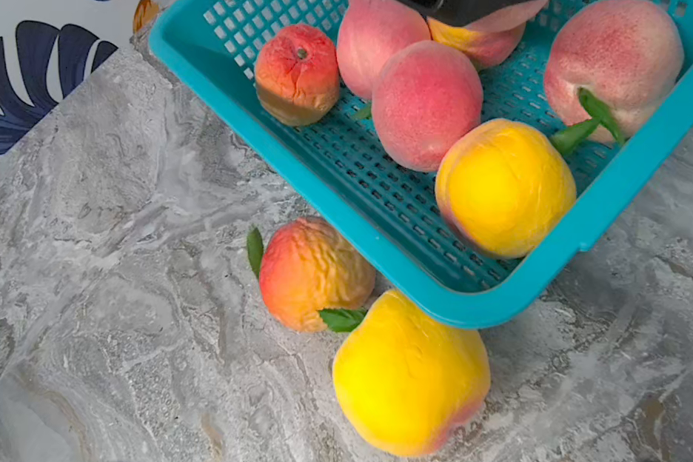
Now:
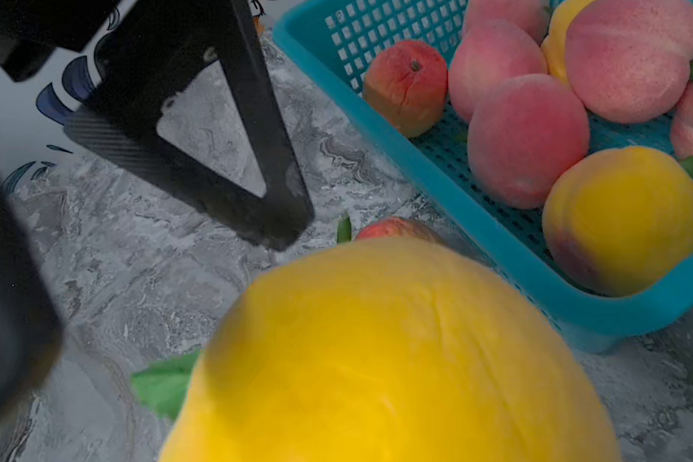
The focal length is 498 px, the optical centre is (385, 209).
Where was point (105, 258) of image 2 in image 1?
[31, 289]
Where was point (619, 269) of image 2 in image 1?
[503, 242]
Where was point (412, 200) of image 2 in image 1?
hidden
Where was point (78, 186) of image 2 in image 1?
out of view
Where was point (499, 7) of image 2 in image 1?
out of view
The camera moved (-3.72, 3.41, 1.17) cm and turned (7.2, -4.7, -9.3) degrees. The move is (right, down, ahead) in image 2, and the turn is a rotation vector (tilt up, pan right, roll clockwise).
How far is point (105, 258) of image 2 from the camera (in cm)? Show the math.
Match in image 1: (31, 289)
Lens distortion: small
Without the rotation = (31, 289) rotated by (-7.2, 4.7, 9.3) degrees = (70, 295)
Parallax in y = 295 - 258 = 37 px
Pixels from centre = 295 - 209 = 86 px
Depth = (focal length * move down - pixels from centre * move ahead) / parallax = (498 * 3.41 - 86 * 1.17) / 37 = (1698.18 - 100.62) / 37 = 1597.56 / 37 = 43.2 cm
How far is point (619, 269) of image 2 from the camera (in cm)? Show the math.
Match in image 1: (503, 242)
Lens distortion: small
Without the rotation = (503, 242) rotated by (-7.2, 4.7, 9.3) degrees = (537, 330)
Parallax in x = 537 - 619 = -82 px
Pixels from centre = 537 - 385 = 152 px
Depth = (focal length * move right - pixels from centre * move ahead) / parallax = (498 * (-3.72) - 152 * 1.17) / (-82) = (-1852.56 - 177.84) / (-82) = -2030.4 / (-82) = 24.8 cm
